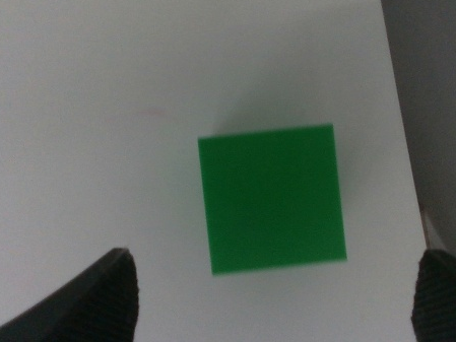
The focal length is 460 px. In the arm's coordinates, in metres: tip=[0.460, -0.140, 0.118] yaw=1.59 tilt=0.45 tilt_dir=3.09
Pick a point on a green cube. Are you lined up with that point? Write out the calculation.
Green cube: at (271, 198)
Where the gripper would land: (265, 264)
Gap right in the picture ≈ 0.002 m
Gap up in the picture ≈ 0.024 m
Picture right, in the arm's axes = (cos(yaw), sin(yaw)) = (cos(1.59), sin(1.59)) = (-0.019, 1.000)
Picture up, in the arm's axes = (-sin(yaw), cos(yaw)) = (-1.000, -0.019)
Move = gap right * picture right + gap up * picture up = 0.002 * (-0.019, 1.000) + 0.024 * (-1.000, -0.019) = (-0.024, 0.002) m
New position = tip + move = (0.460, -0.140) + (-0.024, 0.002) = (0.436, -0.138) m
Distance to move = sqrt((-0.024)^2 + 0.002^2) = 0.024 m
Lined up (within 0.02 m)? 0.024 >= 0.02, so no
